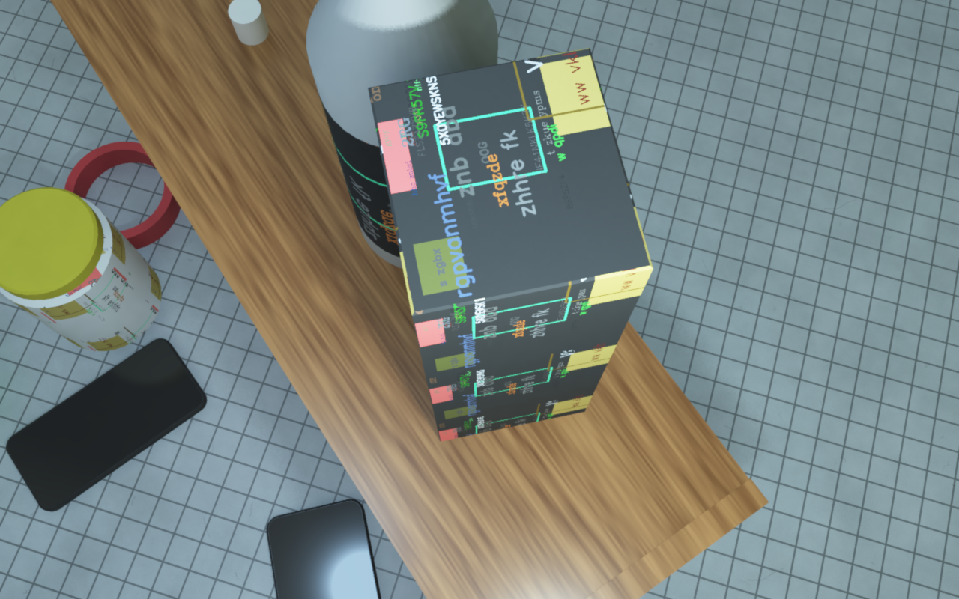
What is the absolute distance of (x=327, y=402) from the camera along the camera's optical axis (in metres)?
0.446

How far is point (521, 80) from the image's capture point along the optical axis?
11.23 inches

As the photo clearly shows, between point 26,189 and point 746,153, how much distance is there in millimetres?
629

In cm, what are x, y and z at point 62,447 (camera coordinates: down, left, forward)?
(11.6, 32.6, 74.1)

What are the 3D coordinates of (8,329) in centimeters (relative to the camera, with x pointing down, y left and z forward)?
(2.4, 38.9, 78.2)

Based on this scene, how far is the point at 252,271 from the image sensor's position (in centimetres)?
46.7

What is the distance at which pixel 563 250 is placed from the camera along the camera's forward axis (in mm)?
267

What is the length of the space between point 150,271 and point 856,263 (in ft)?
1.921

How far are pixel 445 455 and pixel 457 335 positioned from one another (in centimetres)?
16.2

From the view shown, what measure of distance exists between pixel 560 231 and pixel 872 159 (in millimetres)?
656

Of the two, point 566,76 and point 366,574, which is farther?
point 366,574

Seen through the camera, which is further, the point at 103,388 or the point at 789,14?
the point at 789,14

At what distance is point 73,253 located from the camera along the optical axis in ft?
2.155

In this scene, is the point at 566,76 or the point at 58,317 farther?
the point at 58,317

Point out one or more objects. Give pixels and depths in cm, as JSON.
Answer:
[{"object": "phone", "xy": [106, 424], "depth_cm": 74.7}, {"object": "jar", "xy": [75, 269], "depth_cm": 65.3}]

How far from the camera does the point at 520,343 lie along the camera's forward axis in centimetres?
31.0

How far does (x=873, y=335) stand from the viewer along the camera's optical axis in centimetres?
77.8

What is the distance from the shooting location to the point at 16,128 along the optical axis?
84.3 centimetres
